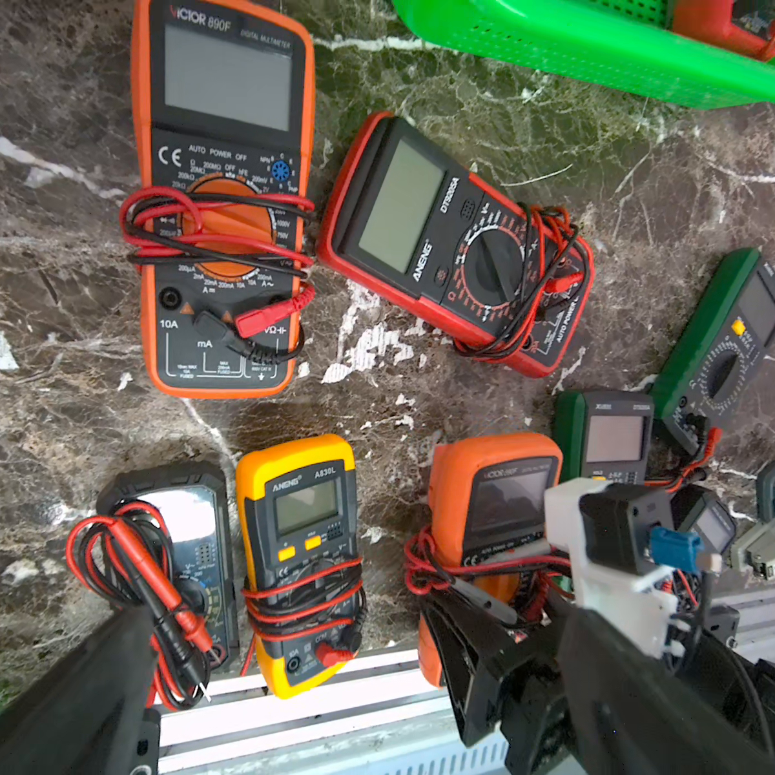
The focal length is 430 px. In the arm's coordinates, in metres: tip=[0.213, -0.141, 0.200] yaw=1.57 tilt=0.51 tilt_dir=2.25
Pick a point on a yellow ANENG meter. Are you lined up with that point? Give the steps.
Yellow ANENG meter: pixel (295, 480)
Where the gripper would land: (235, 427)
Offset right in the picture: about 0.026 m
Offset up in the picture: about -0.022 m
Picture right, in the arm's axes = (cos(yaw), sin(yaw)) = (cos(1.57), sin(1.57)) = (0.001, 1.000)
Picture up, in the arm's axes = (-sin(yaw), cos(yaw)) = (-1.000, 0.001)
Move = offset right * picture right + offset up * picture up = 0.026 * (0.001, 1.000) + (-0.022) * (-1.000, 0.001) = (0.022, 0.026) m
Target = tip + move = (0.213, -0.141) + (0.022, 0.026) = (0.235, -0.115) m
Distance to move = sqrt(0.022^2 + 0.026^2) = 0.034 m
Lined up (within 0.02 m)? 0.034 >= 0.02, so no
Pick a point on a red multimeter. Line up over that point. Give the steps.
Red multimeter: pixel (489, 267)
Where the gripper would land: (235, 427)
Offset right in the picture: about 0.152 m
Offset up in the picture: about 0.090 m
Picture right, in the arm's axes = (cos(yaw), sin(yaw)) = (cos(1.57), sin(1.57)) = (0.001, 1.000)
Picture up, in the arm's axes = (-sin(yaw), cos(yaw)) = (-1.000, 0.001)
Move = offset right * picture right + offset up * picture up = 0.152 * (0.001, 1.000) + 0.090 * (-1.000, 0.001) = (-0.090, 0.152) m
Target = tip + move = (0.213, -0.141) + (-0.090, 0.152) = (0.123, 0.011) m
Distance to move = sqrt((-0.090)^2 + 0.152^2) = 0.177 m
Lined up before the move (within 0.02 m)? 0.177 >= 0.02, so no
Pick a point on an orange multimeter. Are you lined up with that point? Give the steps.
Orange multimeter: pixel (222, 57)
Where the gripper would land: (235, 427)
Offset right in the picture: about -0.004 m
Offset up in the picture: about 0.170 m
Picture right, in the arm's axes = (cos(yaw), sin(yaw)) = (cos(1.57), sin(1.57)) = (0.001, 1.000)
Picture up, in the arm's axes = (-sin(yaw), cos(yaw)) = (-1.000, 0.001)
Move = offset right * picture right + offset up * picture up = -0.004 * (0.001, 1.000) + 0.170 * (-1.000, 0.001) = (-0.170, -0.004) m
Target = tip + move = (0.213, -0.141) + (-0.170, -0.004) = (0.043, -0.145) m
Distance to move = sqrt((-0.170)^2 + (-0.004)^2) = 0.170 m
Lined up (within 0.02 m)? 0.170 >= 0.02, so no
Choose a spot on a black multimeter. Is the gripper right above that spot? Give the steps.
Black multimeter: pixel (600, 429)
Where the gripper would land: (235, 427)
Offset right in the picture: about 0.273 m
Offset up in the picture: about -0.020 m
Picture right, in the arm's axes = (cos(yaw), sin(yaw)) = (cos(1.57), sin(1.57)) = (0.001, 1.000)
Picture up, in the arm's axes = (-sin(yaw), cos(yaw)) = (-1.000, 0.001)
Move = offset right * picture right + offset up * picture up = 0.273 * (0.001, 1.000) + (-0.020) * (-1.000, 0.001) = (0.020, 0.273) m
Target = tip + move = (0.213, -0.141) + (0.020, 0.273) = (0.233, 0.132) m
Distance to move = sqrt(0.020^2 + 0.273^2) = 0.274 m
Lined up (within 0.02 m)? 0.274 >= 0.02, so no
